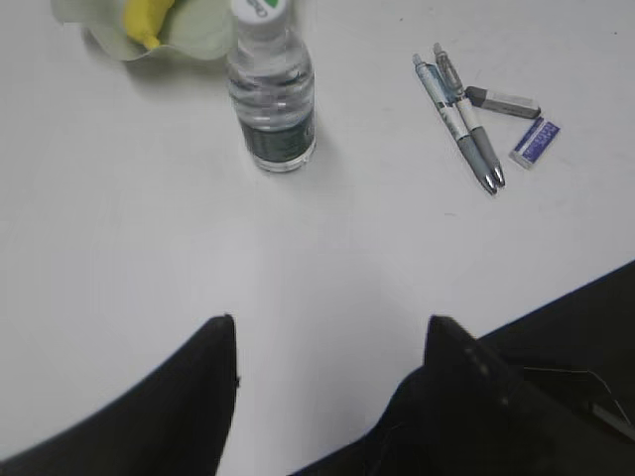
Give the 3D coordinates of the curved yellow banana relative to the camera origin, in inches, with the axis convention x right, y up, z backward.
Answer: (-5.8, 6.8, -16.4)
Describe the bottle's position with the gripper's fingertips as the reference point: three values x, y, z in inches, camera axes x right, y up, z backward.
Answer: (-1.2, 4.8, -6.5)
Suppose the fingertips of the gripper sit at the origin. Along the camera axes, x right, y up, z backward, where is the blue-and-white eraser, in inches?
Answer: (7.3, 4.2, -11.6)
